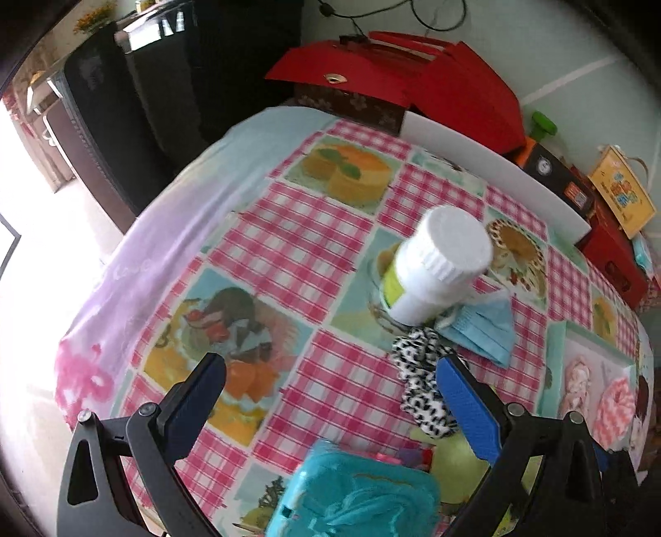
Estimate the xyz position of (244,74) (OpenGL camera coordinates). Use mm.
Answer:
(-186, 458, -390)

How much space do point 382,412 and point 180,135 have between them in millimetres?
773

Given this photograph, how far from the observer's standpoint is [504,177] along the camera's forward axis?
322mm

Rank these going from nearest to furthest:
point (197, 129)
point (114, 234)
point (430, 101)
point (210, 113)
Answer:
point (430, 101) → point (210, 113) → point (197, 129) → point (114, 234)

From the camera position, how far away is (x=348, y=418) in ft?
0.595

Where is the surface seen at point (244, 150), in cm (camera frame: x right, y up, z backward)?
(-11.5, 18.1, -29.6)

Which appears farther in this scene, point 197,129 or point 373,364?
point 197,129

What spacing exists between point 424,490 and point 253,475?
135mm

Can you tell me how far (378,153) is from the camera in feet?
1.016

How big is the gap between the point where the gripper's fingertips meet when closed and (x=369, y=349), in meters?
0.085

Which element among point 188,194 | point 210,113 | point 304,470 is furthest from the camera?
point 210,113

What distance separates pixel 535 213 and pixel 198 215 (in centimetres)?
52.0

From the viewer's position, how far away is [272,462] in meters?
0.160

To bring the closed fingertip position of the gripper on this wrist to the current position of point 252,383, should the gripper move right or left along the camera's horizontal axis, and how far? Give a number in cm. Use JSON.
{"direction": "left", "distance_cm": 6.1}

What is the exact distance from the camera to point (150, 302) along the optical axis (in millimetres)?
199

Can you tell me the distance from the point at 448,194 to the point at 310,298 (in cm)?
22.2

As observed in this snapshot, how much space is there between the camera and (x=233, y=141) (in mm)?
305

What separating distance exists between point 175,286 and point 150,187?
42.6cm

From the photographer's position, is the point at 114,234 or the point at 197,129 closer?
the point at 197,129

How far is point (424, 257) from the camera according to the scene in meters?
0.142

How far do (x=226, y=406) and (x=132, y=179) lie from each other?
523mm

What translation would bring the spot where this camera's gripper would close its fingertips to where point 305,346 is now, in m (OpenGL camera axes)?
(-0.019, -0.017, -0.073)

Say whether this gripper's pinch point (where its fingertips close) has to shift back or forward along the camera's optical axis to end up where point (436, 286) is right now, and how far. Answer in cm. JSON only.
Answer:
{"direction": "forward", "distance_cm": 1.9}

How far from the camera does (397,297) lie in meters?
0.186

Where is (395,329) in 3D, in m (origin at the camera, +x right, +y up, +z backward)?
(0.058, -0.040, -0.215)

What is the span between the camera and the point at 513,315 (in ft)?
0.741

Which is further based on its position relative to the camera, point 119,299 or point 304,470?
point 119,299
